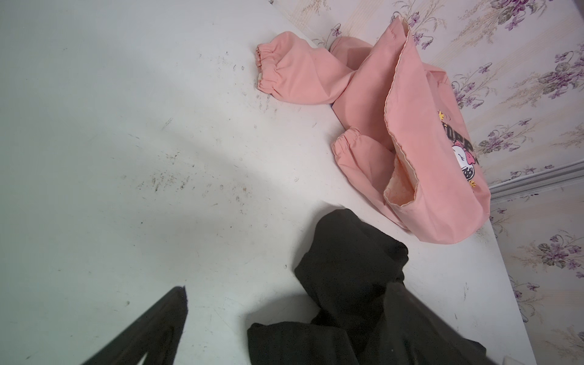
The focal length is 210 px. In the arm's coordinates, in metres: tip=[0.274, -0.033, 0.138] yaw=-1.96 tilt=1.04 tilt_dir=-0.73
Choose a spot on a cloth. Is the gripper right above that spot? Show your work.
Cloth: at (345, 270)
Spot straight below the gripper: (216, 298)
Gap right in the image ≈ 0.131 m
Gap up in the image ≈ 0.025 m
Image right, in the arm's axes = (cos(yaw), sin(yaw)) = (cos(-1.96), sin(-1.96)) = (-0.379, -0.925)
Image up, in the arm's axes = (-sin(yaw), cos(yaw)) = (0.925, -0.379)
Move = gap right · image right + gap up · image up = 0.131 · (-0.379, -0.925) + 0.025 · (0.925, -0.379) = (-0.027, -0.131) m
New position = tip + move = (0.274, -0.033) + (-0.027, -0.131) = (0.247, -0.164) m
Length of the move = √((-0.027)² + (-0.131)²) = 0.134 m
Lined up (within 0.02 m)? 0.134 ≥ 0.02, so no
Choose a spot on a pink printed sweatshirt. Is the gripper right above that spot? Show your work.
Pink printed sweatshirt: at (404, 154)
Spot straight below the gripper: (216, 298)
Gap right in the image ≈ 0.213 m
Gap up in the image ≈ 0.168 m
Image right, in the arm's axes = (cos(yaw), sin(yaw)) = (cos(-1.96), sin(-1.96)) = (-0.379, -0.925)
Image up, in the arm's axes = (-sin(yaw), cos(yaw)) = (0.925, -0.379)
Move = gap right · image right + gap up · image up = 0.213 · (-0.379, -0.925) + 0.168 · (0.925, -0.379) = (0.075, -0.261) m
New position = tip + move = (0.274, -0.033) + (0.075, -0.261) = (0.349, -0.294) m
Length of the move = √(0.075² + (-0.261)²) = 0.272 m
Lined up (within 0.02 m)? 0.272 ≥ 0.02, so no
